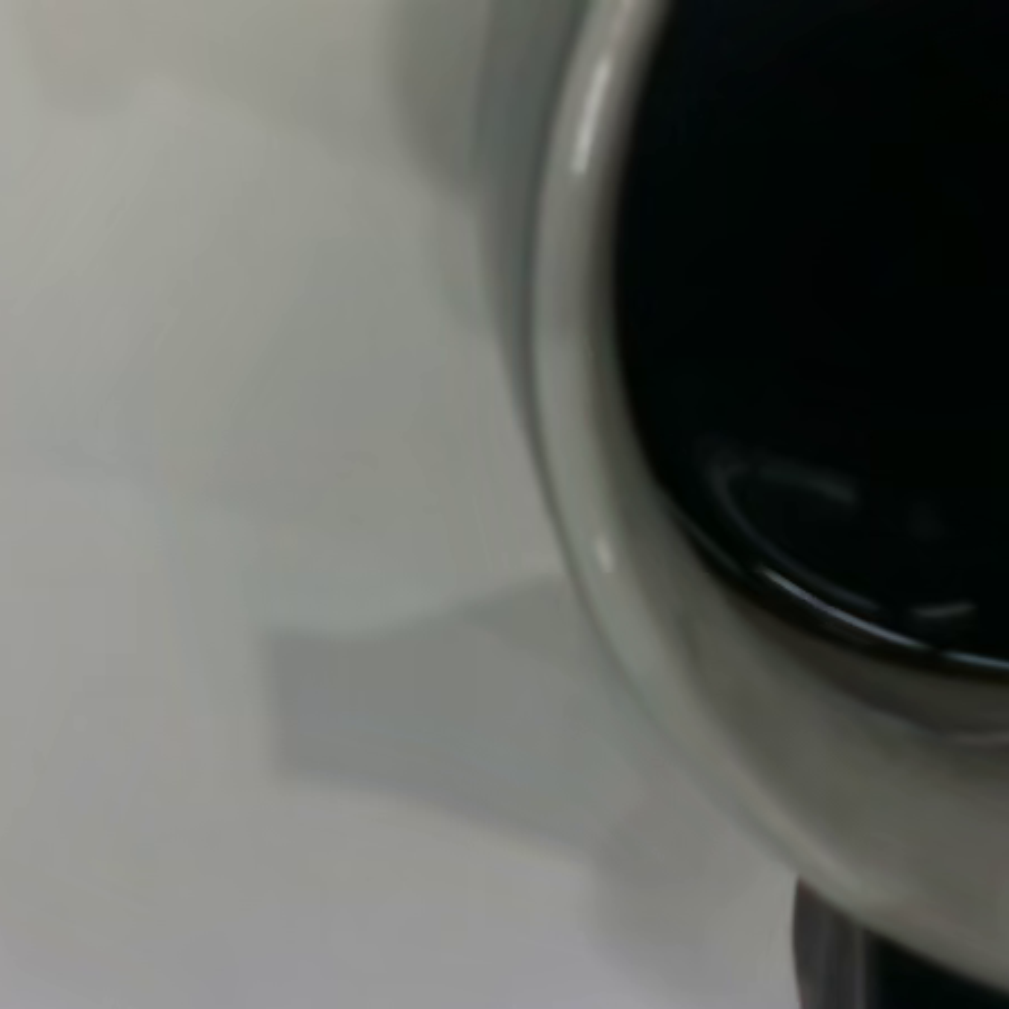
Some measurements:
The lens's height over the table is 17.1 centimetres.
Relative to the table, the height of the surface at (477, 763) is 0.0 centimetres.
